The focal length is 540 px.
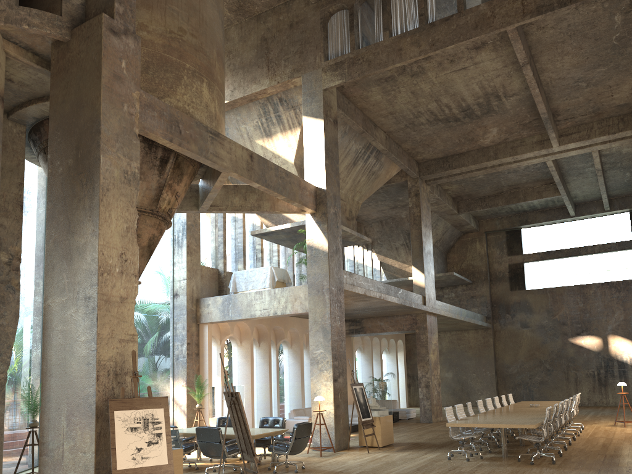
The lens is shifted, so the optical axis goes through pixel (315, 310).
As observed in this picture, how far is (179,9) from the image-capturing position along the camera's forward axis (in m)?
9.78

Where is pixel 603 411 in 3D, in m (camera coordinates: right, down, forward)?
(11.45, 4.02, 21.61)

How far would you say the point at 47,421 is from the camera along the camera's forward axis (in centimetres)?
685

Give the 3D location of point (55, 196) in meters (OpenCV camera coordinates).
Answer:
(-3.45, -1.51, 7.18)

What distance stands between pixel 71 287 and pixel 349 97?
10.7 m

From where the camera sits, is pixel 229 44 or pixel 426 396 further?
pixel 426 396

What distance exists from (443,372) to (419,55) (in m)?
18.6

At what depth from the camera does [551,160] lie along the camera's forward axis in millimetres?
18559

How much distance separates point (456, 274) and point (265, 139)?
42.2ft

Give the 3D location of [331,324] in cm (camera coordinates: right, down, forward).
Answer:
(36, 33, 1275)

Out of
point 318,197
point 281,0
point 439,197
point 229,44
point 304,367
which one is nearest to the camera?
point 318,197

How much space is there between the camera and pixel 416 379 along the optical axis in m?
28.7

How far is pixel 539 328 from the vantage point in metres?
26.1

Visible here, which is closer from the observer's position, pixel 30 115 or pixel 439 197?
pixel 30 115

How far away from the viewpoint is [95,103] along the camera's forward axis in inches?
273

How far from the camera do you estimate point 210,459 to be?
37.9 ft

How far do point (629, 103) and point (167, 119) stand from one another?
13802 millimetres

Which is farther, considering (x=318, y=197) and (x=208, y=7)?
(x=318, y=197)

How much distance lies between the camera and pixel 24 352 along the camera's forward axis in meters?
41.9

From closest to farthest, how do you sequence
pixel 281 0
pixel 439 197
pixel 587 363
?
1. pixel 281 0
2. pixel 439 197
3. pixel 587 363

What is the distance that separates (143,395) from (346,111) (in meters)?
40.9

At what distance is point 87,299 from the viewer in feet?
21.8

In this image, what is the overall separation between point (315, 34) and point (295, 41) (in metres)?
0.61
